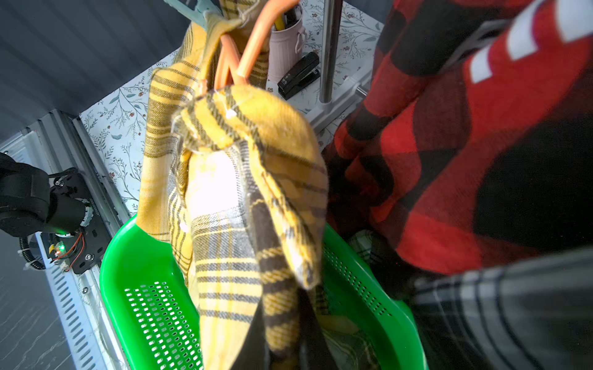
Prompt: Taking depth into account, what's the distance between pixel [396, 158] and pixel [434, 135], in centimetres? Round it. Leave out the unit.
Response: 3

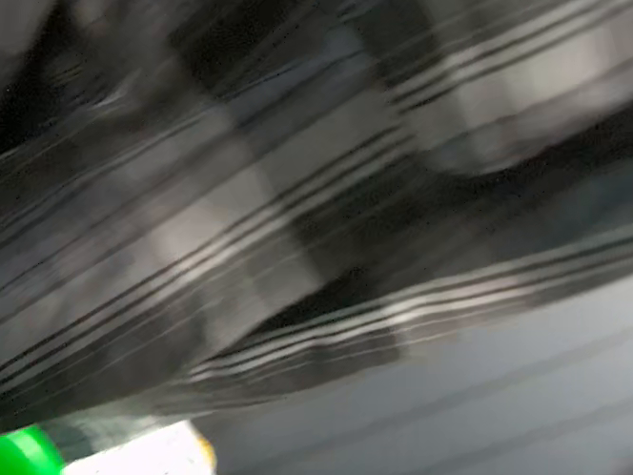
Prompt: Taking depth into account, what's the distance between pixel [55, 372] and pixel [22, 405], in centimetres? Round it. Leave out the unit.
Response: 2

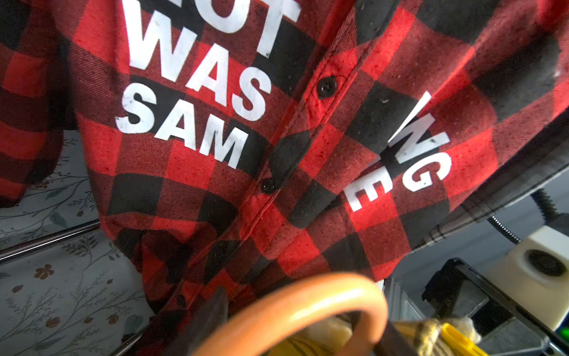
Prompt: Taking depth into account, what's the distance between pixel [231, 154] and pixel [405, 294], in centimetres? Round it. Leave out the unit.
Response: 77

